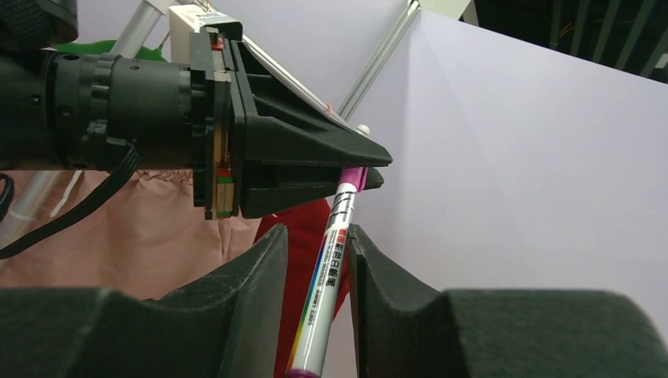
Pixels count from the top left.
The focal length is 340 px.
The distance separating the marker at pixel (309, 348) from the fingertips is 55 millimeters.
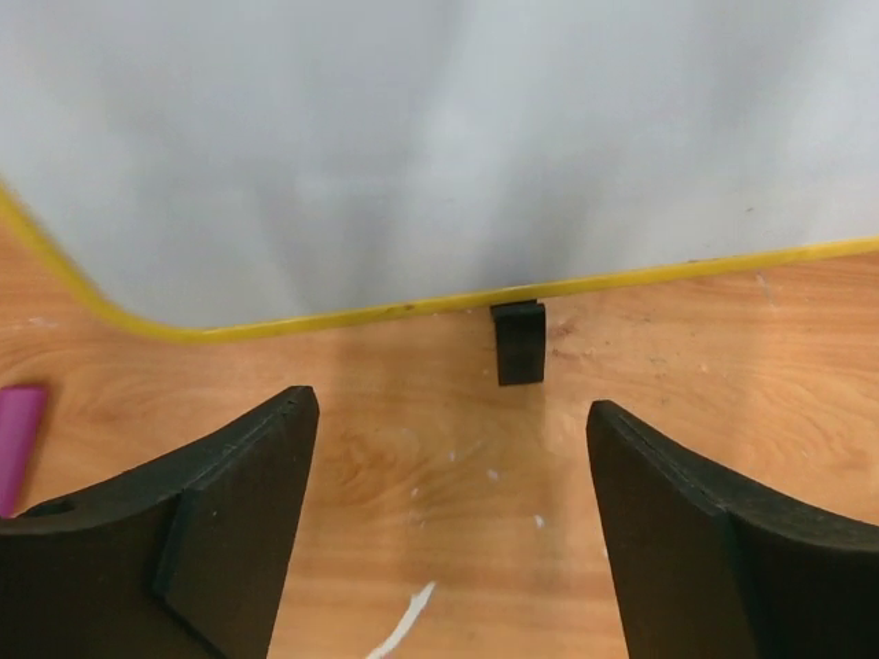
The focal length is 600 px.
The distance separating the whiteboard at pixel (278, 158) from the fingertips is 73 millimeters.
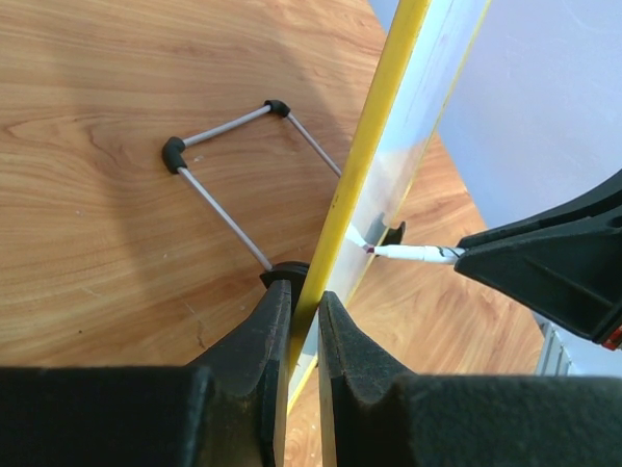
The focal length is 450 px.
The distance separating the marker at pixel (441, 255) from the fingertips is 134 millimeters.
